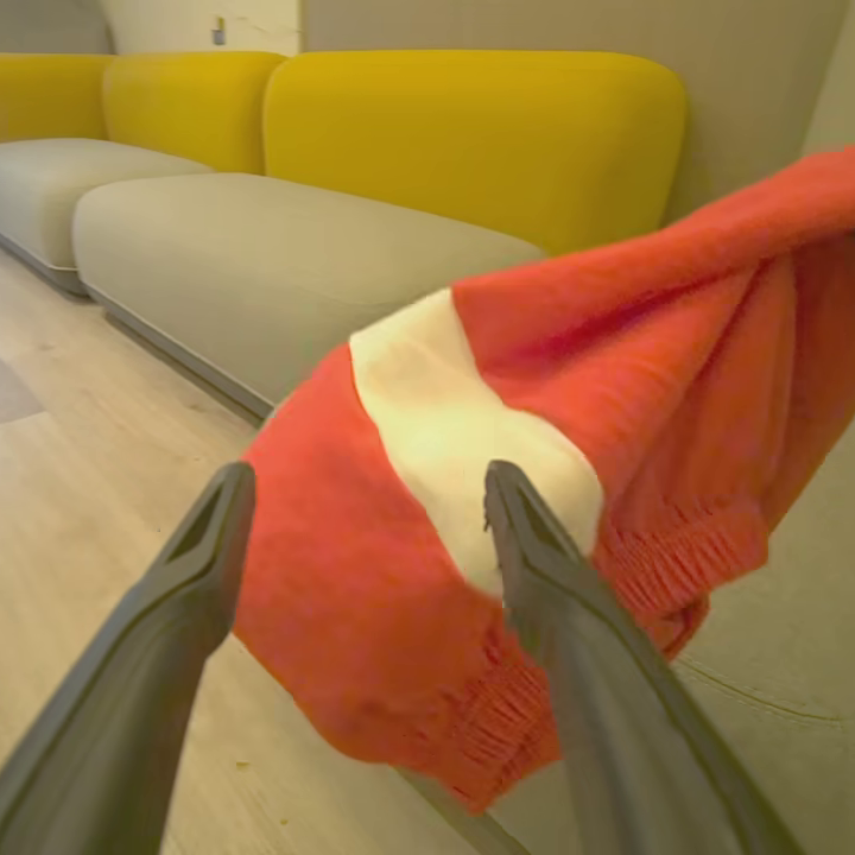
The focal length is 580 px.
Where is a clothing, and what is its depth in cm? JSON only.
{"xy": [637, 358], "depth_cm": 13.3}
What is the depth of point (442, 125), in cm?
131.2
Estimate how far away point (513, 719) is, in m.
0.147
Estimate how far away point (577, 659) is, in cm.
7.0
